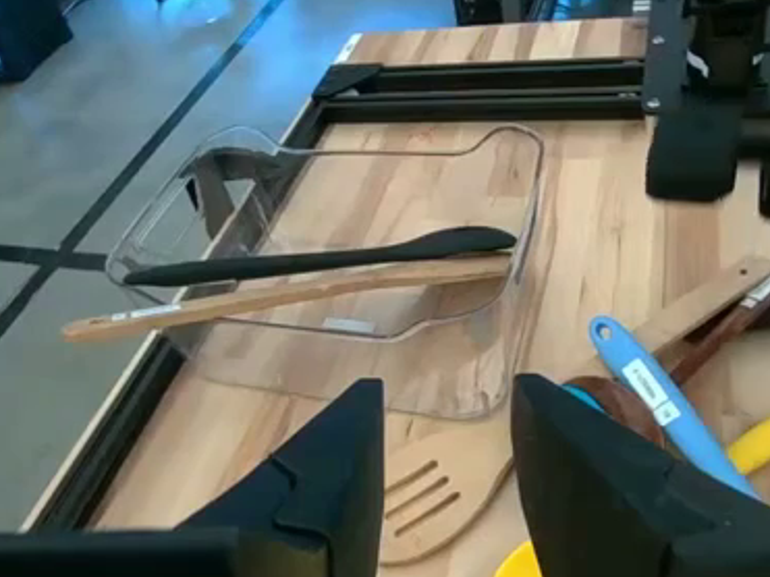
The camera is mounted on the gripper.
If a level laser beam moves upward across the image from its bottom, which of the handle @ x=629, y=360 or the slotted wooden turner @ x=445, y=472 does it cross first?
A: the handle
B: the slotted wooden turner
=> B: the slotted wooden turner
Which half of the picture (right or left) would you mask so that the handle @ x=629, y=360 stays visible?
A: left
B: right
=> A: left
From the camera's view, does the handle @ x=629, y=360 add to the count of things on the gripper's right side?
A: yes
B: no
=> A: yes
